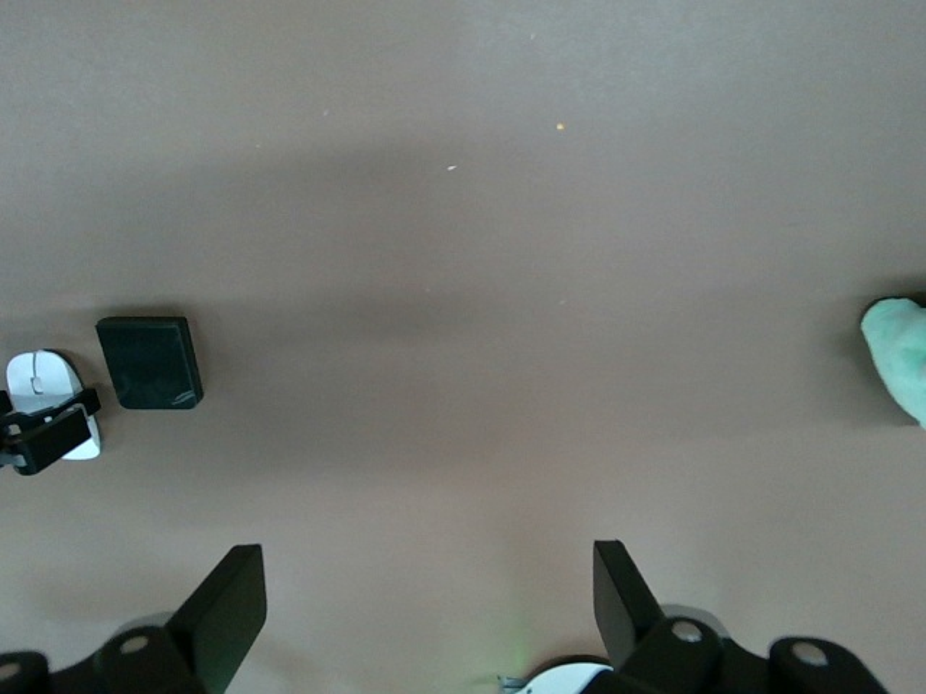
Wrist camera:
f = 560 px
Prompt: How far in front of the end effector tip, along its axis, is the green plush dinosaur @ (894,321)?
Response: About 26 cm.

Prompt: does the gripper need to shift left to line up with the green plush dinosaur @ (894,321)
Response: No.

